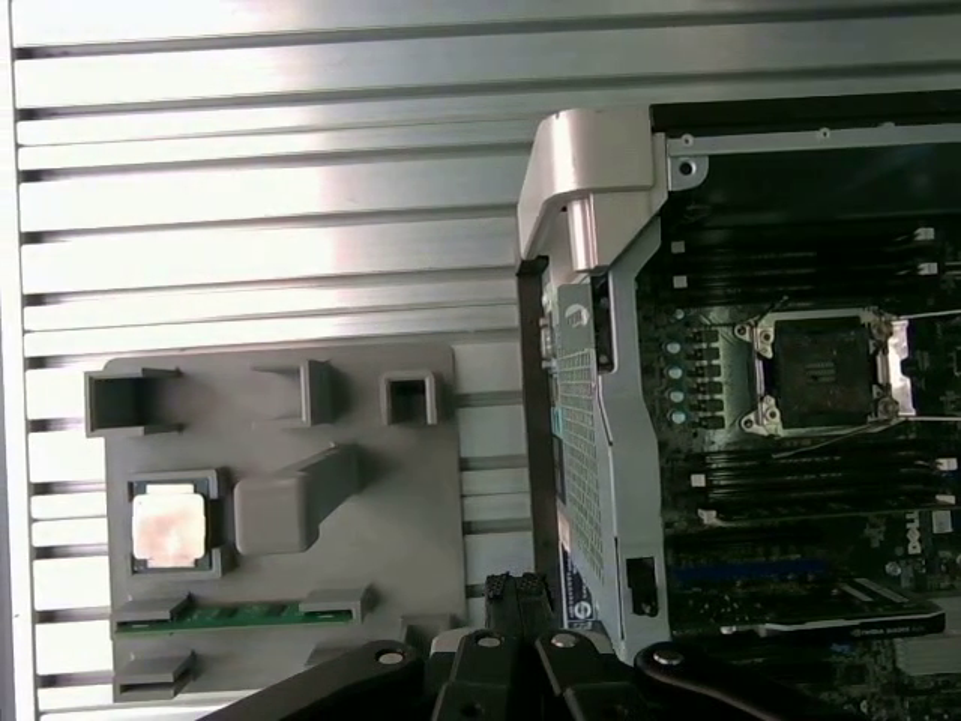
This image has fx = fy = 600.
(1) If a horizontal line swept up the image from its bottom edge, which would it touch first, the dark socket or the bright square?
Solution: The bright square
(2) Which way in the image should the dark socket be dragged so it ends up nearer the bright square, right or left?
Solution: Left
(3) Counting the dark socket and the green memory strip, how many lie further right in the image than the green memory strip: none or one?
Solution: One
(4) With the camera turning leftward, would whatever is at the centre of the current view leave the shot earlier or later than the green memory strip?
Solution: Earlier
